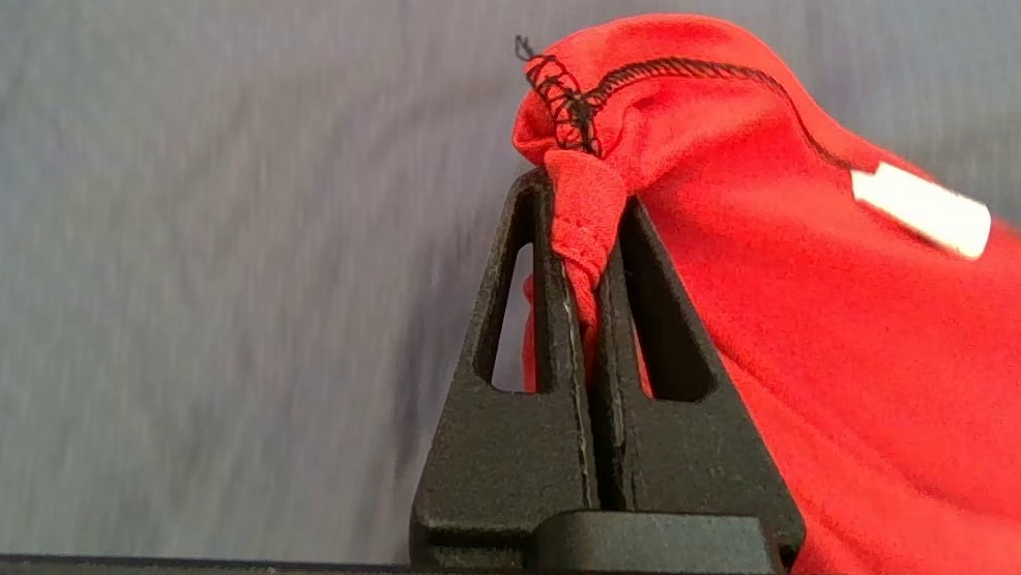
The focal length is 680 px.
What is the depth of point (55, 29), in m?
0.179
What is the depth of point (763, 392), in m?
0.139
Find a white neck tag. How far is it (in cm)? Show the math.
Position in the image: (920, 210)
Edges: (851, 175), (988, 236)
Apparent size = sqrt((988 - 851)**2 + (236 - 175)**2) = 150 px
Real size ~ 3.3 cm
Distance = focal length * real size / apparent size = 680 * 3.3 / 150 = 15.0 cm
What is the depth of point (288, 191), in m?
0.166
